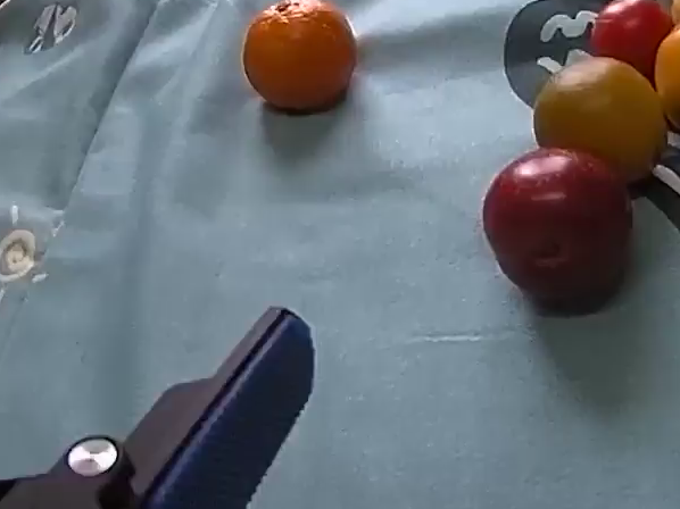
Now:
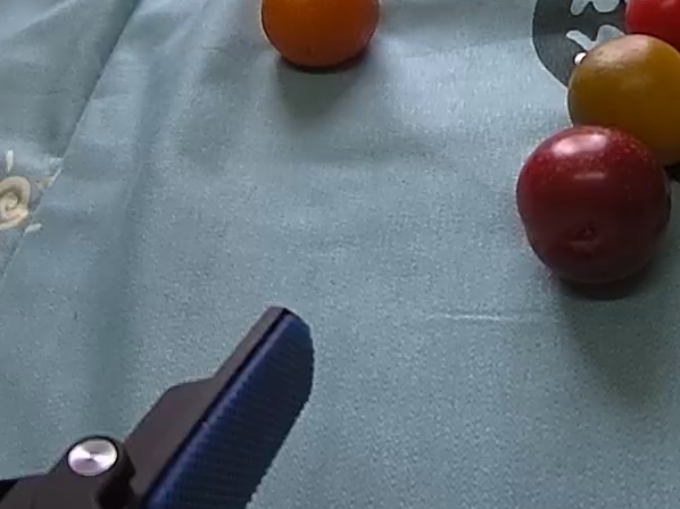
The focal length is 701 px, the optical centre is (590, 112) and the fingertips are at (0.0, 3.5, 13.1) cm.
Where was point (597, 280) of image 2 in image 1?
[567, 296]
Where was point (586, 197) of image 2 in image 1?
[547, 216]
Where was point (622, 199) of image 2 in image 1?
[582, 216]
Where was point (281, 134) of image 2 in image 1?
[269, 175]
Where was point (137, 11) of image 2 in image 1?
[129, 66]
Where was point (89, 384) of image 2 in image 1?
[98, 419]
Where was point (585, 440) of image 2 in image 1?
[561, 449]
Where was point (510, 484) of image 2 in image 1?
[489, 494]
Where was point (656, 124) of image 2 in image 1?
[618, 142]
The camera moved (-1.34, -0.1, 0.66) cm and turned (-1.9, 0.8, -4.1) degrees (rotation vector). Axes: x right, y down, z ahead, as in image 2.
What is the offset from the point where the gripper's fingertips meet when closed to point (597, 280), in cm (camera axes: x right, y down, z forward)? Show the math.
Match in image 1: (567, 296)
Lens distortion: small
Corrected for the turn = (567, 296) rotated by (1.9, -0.8, 4.1) degrees = (545, 269)
Disparity in x = 545 - 597 = -52 px
Pixels from centre = 545 - 590 = -45 px
Depth = (focal length * move right - pixels from centre * move ahead) / disparity = (701 * (-1.34) - (-45) * 0.66) / (-52) = (-939.34 - (-29.7)) / (-52) = -909.64 / (-52) = 17.5 cm
Right of the camera = (x - centre x) * depth / focal length = (597 - 590) * 17.5 / 701 = 0.2 cm
Down from the camera = (y - centre y) * depth / focal length = (280 - 112) * 17.5 / 701 = 4.2 cm
Offset = (right, down, depth) - fingertips = (0.2, 4.2, 17.5) - (0.0, 3.5, 13.1) = (0.2, 0.7, 4.4) cm
Would the fingertips close on that exact spot? no
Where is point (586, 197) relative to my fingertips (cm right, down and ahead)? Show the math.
Match in image 1: (547, 216)
Lens distortion: small
Corrected for the turn = (547, 216) rotated by (1.9, -0.8, 4.1) degrees = (531, 189)
Disparity in x = 531 - 586 = -55 px
Pixels from centre = 531 - 590 = -59 px
Depth = (focal length * move right - pixels from centre * move ahead) / disparity = (701 * (-1.34) - (-59) * 0.66) / (-55) = (-939.34 - (-38.94)) / (-55) = -900.4 / (-55) = 16.4 cm
Right of the camera = (x - centre x) * depth / focal length = (586 - 590) * 16.4 / 701 = -0.1 cm
Down from the camera = (y - centre y) * depth / focal length = (197 - 112) * 16.4 / 701 = 2.0 cm
Offset = (right, down, depth) - fingertips = (-0.1, 2.0, 16.4) - (0.0, 3.5, 13.1) = (-0.1, -1.5, 3.3) cm
Would the fingertips close on that exact spot? no
